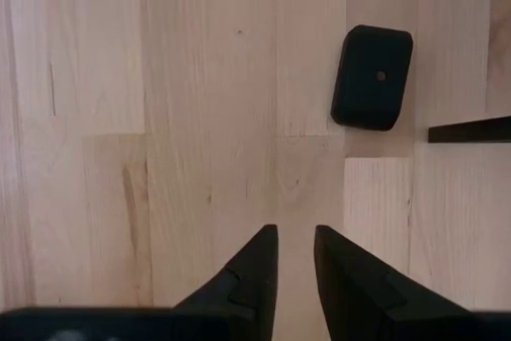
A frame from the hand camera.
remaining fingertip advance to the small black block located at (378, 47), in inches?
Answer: 4.8 in.
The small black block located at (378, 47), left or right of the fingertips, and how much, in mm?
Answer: 59 mm right.
